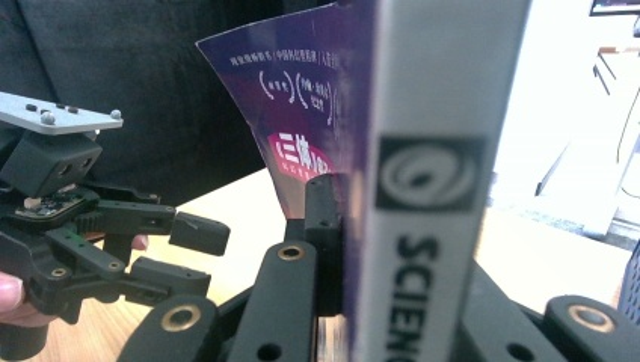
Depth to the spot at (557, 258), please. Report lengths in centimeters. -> The camera is 36.5 cm from the spot at (557, 258).
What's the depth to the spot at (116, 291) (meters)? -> 0.168 m.
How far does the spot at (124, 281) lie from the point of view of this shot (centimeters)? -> Roughly 16.7 cm from the viewpoint.
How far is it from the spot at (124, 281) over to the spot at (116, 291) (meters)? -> ~0.007 m
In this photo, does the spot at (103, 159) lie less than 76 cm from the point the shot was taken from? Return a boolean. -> False
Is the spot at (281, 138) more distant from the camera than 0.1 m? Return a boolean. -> True
